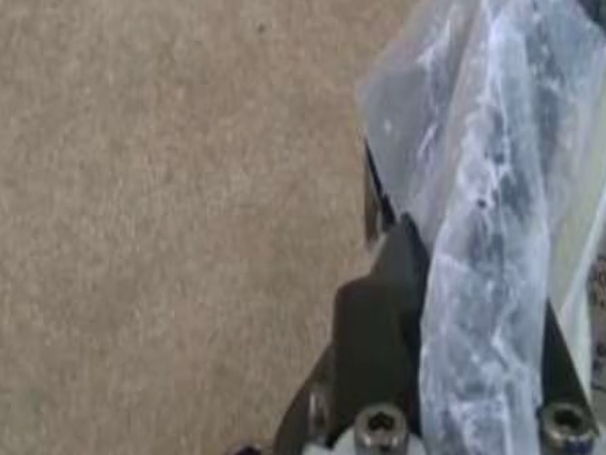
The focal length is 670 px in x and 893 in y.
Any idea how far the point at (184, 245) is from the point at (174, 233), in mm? 10 millimetres
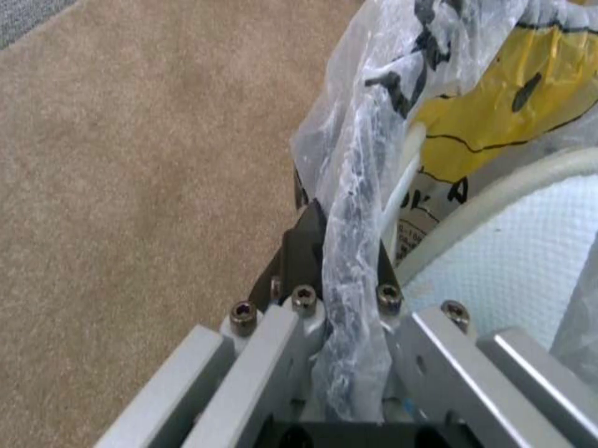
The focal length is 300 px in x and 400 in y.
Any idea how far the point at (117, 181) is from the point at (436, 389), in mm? 429 millimetres
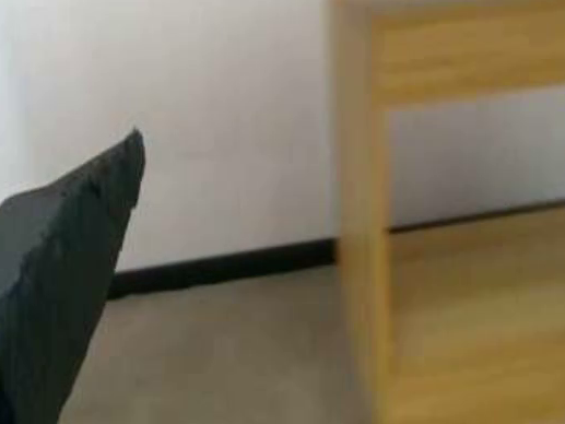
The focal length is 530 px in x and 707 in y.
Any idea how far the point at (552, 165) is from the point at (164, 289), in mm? 920 millimetres
